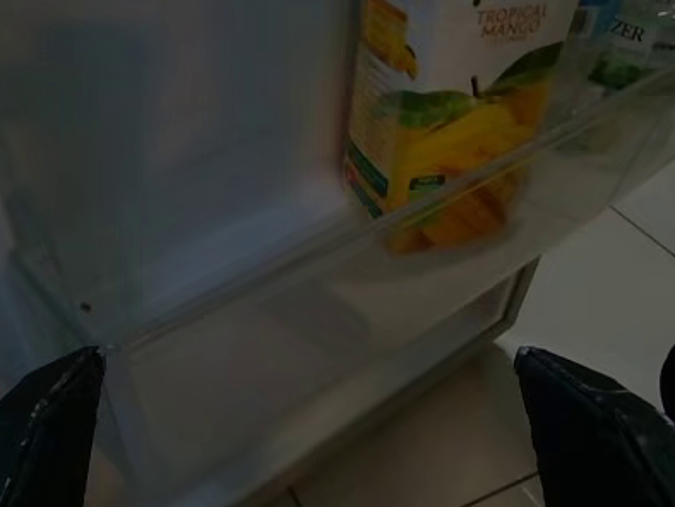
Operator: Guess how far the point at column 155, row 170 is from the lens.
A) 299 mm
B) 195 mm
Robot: A
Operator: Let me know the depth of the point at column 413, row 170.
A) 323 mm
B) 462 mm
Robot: A
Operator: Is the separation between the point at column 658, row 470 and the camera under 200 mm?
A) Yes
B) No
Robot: A
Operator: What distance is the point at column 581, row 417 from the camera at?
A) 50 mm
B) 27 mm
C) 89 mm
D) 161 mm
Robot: C
